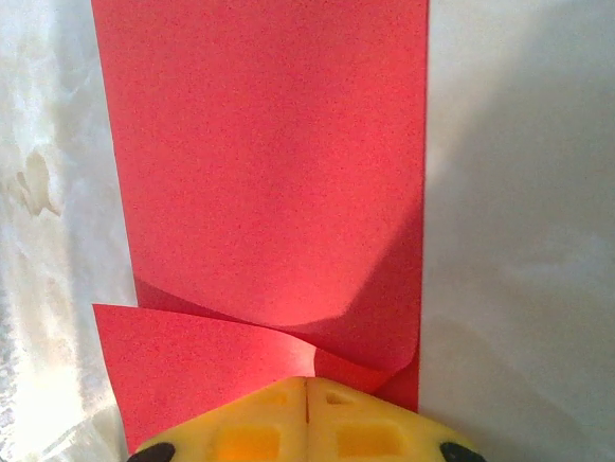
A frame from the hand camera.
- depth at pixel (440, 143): 6.4 cm
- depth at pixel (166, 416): 14.0 cm
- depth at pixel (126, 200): 12.9 cm
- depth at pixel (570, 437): 6.0 cm
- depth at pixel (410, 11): 6.3 cm
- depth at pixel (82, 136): 14.1 cm
